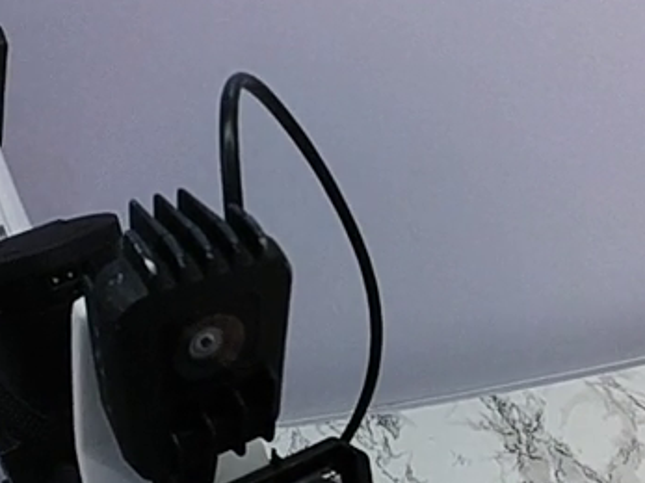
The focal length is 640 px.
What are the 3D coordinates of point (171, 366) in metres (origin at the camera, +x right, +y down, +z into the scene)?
(-0.027, 0.022, 0.109)

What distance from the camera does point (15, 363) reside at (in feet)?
0.643

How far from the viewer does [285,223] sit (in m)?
0.612

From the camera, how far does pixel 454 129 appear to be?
61.6cm

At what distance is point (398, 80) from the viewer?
589 mm

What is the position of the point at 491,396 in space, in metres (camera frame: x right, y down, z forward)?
(0.177, 0.162, 0.643)

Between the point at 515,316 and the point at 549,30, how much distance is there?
1.052 feet

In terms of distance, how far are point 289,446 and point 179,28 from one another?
39.7 centimetres

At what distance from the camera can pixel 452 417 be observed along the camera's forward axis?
0.619m

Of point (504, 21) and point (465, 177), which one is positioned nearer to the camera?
point (504, 21)

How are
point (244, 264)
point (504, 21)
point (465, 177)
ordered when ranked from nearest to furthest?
point (244, 264) < point (504, 21) < point (465, 177)

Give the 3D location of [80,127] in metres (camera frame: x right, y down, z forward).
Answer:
(-0.219, -0.105, 0.551)

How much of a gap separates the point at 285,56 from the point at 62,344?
1.378 feet

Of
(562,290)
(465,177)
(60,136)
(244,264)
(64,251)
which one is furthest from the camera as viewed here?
(562,290)

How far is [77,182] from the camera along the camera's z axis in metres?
0.567

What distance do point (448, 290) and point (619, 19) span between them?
0.349 m

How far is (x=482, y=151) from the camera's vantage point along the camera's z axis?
62.9cm

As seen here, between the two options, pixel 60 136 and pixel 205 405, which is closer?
pixel 205 405

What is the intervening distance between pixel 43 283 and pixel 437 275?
521 millimetres

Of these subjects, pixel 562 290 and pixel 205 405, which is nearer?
pixel 205 405

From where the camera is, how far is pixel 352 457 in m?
0.176

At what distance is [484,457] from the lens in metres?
0.558

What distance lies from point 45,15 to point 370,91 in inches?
12.05
